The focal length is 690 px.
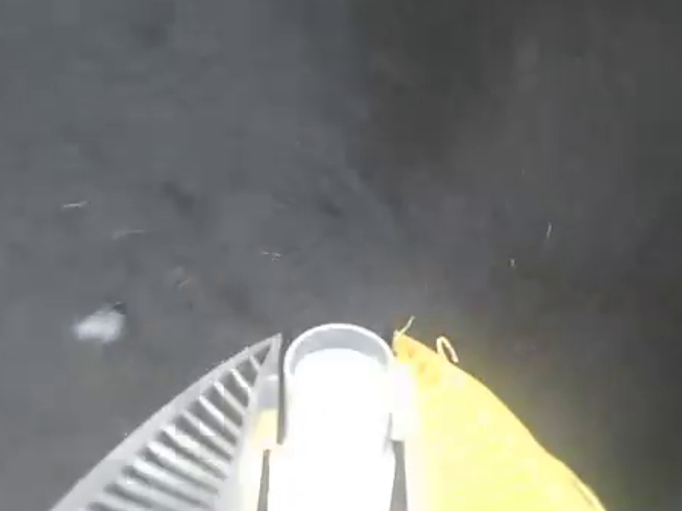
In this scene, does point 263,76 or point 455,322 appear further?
point 455,322

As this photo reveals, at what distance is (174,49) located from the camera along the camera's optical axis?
0.540 ft

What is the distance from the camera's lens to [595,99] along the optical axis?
17.0cm

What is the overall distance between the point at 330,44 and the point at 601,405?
0.457ft

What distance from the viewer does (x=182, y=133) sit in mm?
175

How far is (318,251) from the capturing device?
0.191 metres

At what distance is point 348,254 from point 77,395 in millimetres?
95

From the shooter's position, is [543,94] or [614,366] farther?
[614,366]

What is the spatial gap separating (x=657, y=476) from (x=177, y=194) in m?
0.181

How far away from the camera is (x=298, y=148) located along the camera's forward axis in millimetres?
177

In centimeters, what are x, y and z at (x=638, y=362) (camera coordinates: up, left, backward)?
(-3.3, -9.1, -20.8)

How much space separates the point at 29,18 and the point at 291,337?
105 millimetres

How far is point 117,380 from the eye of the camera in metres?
0.211

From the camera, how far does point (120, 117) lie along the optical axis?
0.172 meters

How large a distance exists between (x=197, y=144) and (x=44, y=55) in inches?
1.54

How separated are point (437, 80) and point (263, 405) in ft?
0.310

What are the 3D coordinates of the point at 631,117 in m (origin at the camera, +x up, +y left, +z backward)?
(0.035, -0.074, -0.172)

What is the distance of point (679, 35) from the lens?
16.3 centimetres

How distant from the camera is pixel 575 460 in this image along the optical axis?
225mm

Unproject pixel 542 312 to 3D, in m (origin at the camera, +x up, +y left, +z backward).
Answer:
(-0.017, -0.059, -0.200)

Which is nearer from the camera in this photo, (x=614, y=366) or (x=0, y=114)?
(x=0, y=114)
